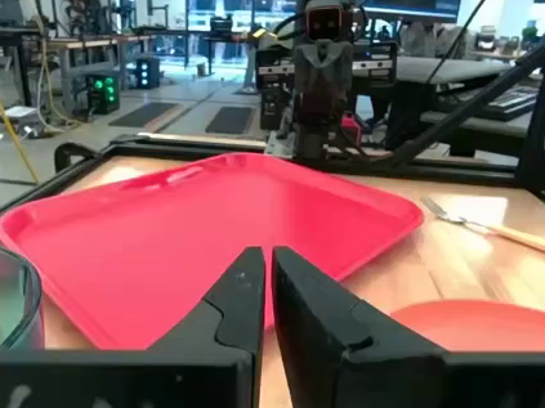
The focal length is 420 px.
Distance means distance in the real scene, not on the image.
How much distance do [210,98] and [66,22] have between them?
1.947 m

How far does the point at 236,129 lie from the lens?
169.83 inches

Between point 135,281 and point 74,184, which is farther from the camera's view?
point 74,184

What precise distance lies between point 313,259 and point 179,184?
0.909ft

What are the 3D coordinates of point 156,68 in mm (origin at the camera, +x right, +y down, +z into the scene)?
(-1559, -1814, 5439)

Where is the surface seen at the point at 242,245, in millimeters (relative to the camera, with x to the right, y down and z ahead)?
(-36, 48, 484)

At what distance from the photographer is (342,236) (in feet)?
1.724

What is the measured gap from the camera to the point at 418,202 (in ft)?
2.217

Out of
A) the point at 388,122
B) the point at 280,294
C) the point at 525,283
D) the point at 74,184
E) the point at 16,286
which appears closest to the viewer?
the point at 280,294

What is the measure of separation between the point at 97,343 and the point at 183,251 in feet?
0.541

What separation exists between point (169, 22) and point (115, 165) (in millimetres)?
5178

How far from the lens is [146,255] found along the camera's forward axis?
0.440m

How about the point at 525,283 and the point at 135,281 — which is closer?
the point at 135,281

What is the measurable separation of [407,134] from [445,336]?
770 mm

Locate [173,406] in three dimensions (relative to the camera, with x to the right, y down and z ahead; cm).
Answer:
(-0.8, 1.7, 3.5)

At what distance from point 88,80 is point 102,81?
0.163 meters

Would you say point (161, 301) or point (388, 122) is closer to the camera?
point (161, 301)

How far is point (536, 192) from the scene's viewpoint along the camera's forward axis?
0.756 m

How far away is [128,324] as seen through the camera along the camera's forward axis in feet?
1.103

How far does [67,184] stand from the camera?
61.2 centimetres

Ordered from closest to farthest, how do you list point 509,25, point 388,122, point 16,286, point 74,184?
1. point 16,286
2. point 74,184
3. point 388,122
4. point 509,25

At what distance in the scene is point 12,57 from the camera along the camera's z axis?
13.864ft

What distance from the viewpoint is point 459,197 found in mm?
708
